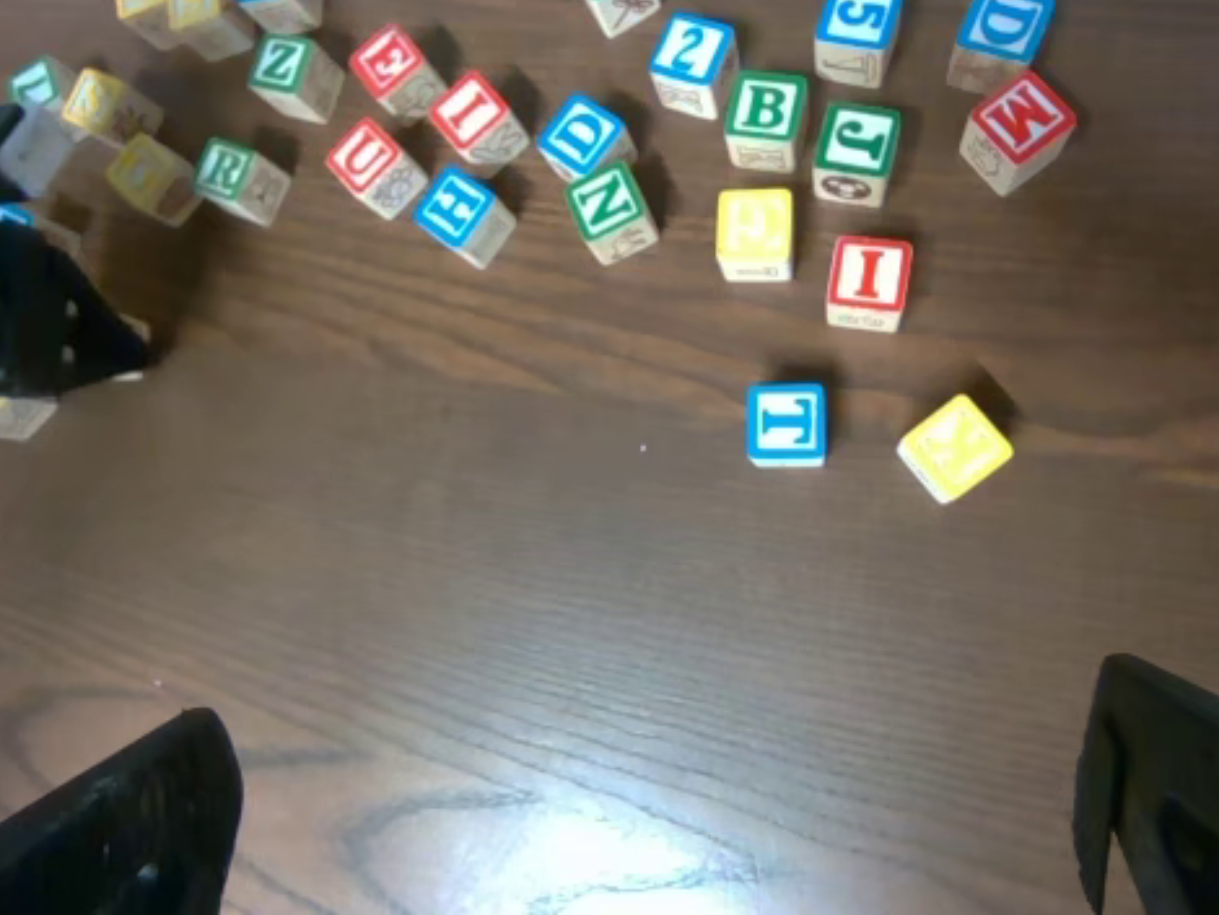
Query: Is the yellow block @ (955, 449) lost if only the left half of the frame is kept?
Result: yes
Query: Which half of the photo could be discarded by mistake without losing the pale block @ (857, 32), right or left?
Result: left
